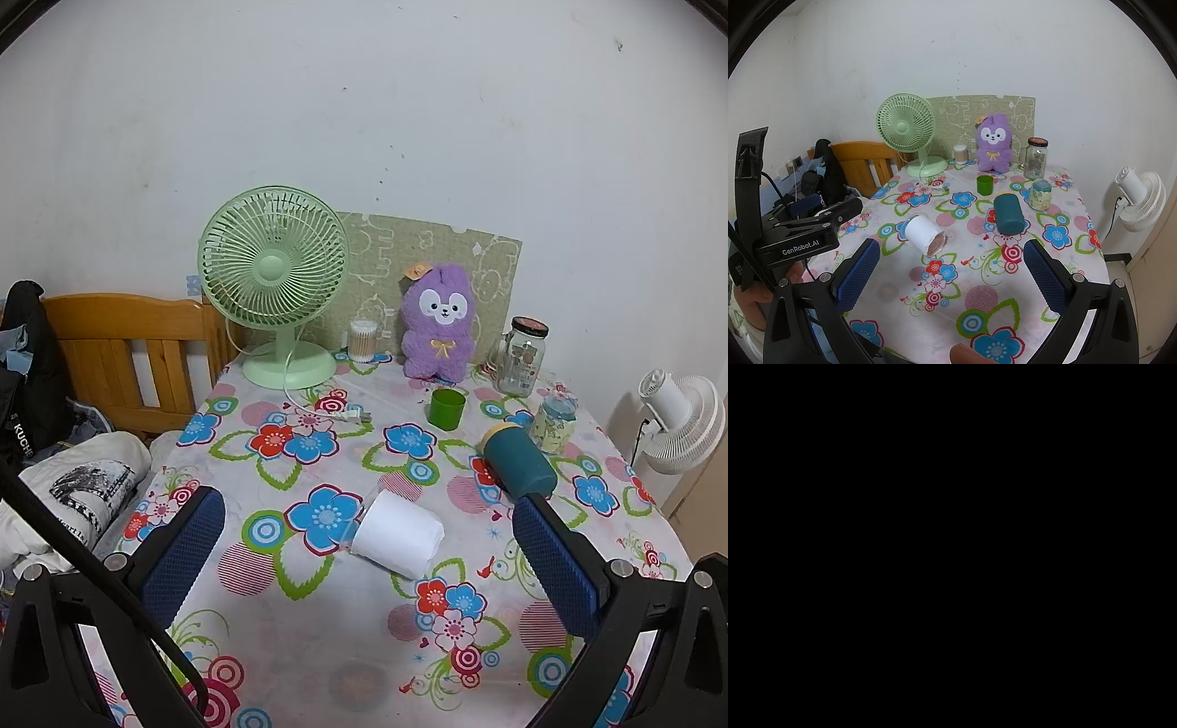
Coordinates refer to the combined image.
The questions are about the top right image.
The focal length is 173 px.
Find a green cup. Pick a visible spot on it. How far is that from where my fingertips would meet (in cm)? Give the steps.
Where the fingertips would meet: at (952, 238), depth ≈ 12.9 cm
Green cup: at (984, 185), depth ≈ 50.6 cm
Ahead = object depth − fingertip depth = 50.6 − 12.9 = 37.7 cm
Right of the fingertips ≈ 9.6 cm
Down from the fingertips ≈ -5.3 cm
Total distance = √(ahead² + right² + down²) = √(37.7² + 9.6² + (-5.3)²) = 39.3 cm
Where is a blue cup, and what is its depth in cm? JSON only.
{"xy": [1007, 214], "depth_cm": 36.8}
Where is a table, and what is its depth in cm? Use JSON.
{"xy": [1032, 308], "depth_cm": 22.5}
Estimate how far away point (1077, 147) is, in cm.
57.3
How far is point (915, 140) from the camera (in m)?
0.561
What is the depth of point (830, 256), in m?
0.355
